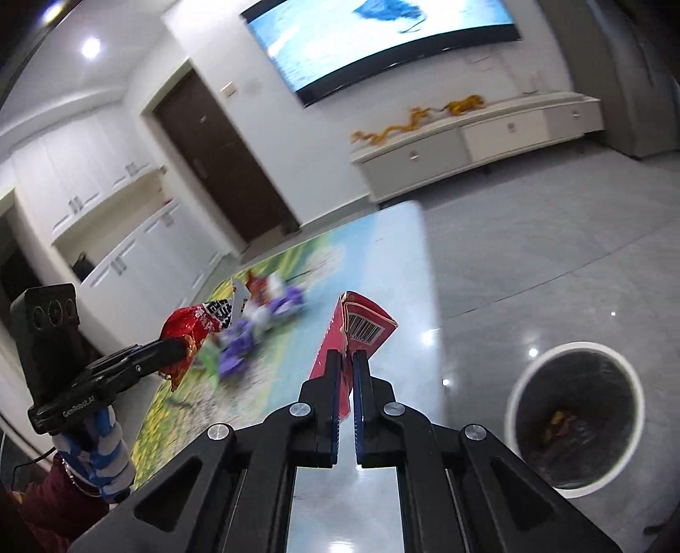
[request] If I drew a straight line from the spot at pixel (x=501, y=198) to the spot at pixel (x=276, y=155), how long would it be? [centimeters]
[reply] about 141.6 cm
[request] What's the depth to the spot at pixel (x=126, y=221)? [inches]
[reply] about 66.9 in
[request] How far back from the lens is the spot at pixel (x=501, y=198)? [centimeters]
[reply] about 110.5 cm
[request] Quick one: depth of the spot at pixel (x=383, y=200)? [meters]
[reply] about 1.445 m
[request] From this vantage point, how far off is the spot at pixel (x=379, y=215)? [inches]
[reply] about 19.1 in
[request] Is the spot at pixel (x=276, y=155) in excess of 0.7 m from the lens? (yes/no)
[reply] yes
